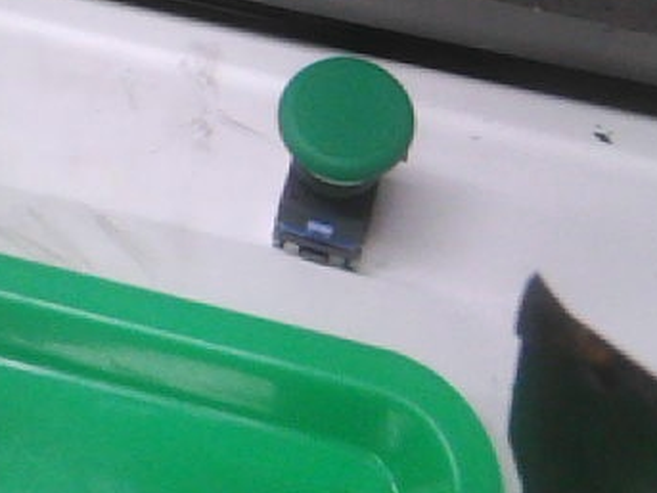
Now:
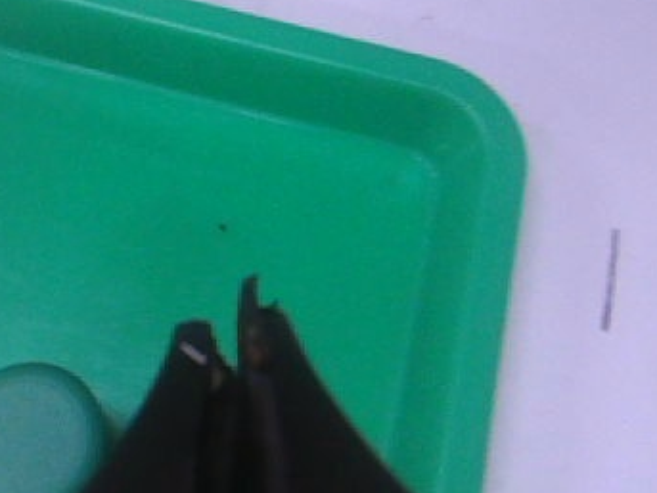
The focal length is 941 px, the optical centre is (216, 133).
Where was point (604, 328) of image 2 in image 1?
out of view
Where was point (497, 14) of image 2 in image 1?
[458, 257]
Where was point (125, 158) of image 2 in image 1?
[13, 464]
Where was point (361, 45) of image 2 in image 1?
[287, 331]
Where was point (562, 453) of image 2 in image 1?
out of view
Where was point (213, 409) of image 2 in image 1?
on the gripper
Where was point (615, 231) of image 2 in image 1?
out of view
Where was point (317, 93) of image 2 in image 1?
[238, 384]
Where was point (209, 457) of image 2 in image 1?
on the gripper
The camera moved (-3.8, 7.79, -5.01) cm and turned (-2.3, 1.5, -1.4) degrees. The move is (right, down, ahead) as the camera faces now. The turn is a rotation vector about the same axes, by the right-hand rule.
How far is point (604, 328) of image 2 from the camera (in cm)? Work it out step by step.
Same point in image 1: out of view, so can't triangulate
Depth by eye ≈ 32.2 cm
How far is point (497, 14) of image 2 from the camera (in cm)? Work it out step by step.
Same point in image 1: (458, 257)
Lens distortion: small
Corrected for the turn = (458, 257) rotated by (2.3, -1.5, 1.4) degrees = (428, 224)
Disparity in y = 224 - 14 = 210 px
Pixels from centre = 224 - 133 = 91 px
Depth = (focal length × move down - pixels from centre × move ahead) / disparity = (941 × 7.79 - 91 × (-5.01)) / 210 = (7330.39 - (-455.91)) / 210 = 7786.3 / 210 = 37.1 cm
